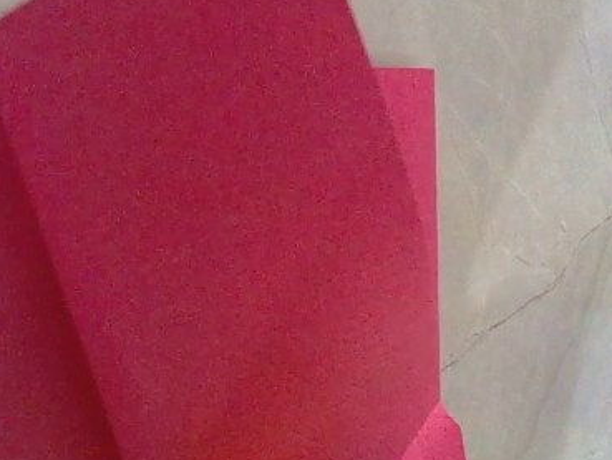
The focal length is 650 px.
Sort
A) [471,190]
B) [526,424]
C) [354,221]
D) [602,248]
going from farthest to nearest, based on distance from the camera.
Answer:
[602,248] → [526,424] → [471,190] → [354,221]

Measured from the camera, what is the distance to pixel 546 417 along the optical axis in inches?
5.48

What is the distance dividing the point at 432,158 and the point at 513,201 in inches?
1.13

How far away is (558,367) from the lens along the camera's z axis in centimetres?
14.1

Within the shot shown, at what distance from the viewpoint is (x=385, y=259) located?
89 mm

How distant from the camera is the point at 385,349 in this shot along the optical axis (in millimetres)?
90

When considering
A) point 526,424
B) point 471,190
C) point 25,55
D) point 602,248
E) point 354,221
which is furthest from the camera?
point 602,248

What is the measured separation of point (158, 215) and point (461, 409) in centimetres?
7.2

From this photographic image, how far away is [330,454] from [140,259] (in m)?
0.038

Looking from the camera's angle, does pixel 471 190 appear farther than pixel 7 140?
Yes

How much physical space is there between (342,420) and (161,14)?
0.054m

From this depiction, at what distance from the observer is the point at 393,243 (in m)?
0.090

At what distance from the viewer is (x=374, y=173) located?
86 millimetres

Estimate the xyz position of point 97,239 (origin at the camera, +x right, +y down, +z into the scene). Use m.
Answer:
(-0.020, 0.001, 0.063)

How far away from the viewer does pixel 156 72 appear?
0.214 feet

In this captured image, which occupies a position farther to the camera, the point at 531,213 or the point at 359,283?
the point at 531,213

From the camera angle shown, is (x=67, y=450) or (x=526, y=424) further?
(x=526, y=424)

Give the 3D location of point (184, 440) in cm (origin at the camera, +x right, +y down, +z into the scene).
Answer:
(-1.3, 2.3, 7.0)

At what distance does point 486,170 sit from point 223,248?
0.060 m

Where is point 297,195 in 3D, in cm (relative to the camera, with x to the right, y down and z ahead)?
(-0.1, -0.4, 7.8)

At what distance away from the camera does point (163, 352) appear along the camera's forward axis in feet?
0.224

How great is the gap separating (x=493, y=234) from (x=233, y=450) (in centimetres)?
6.5

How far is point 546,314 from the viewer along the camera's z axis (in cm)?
13.5
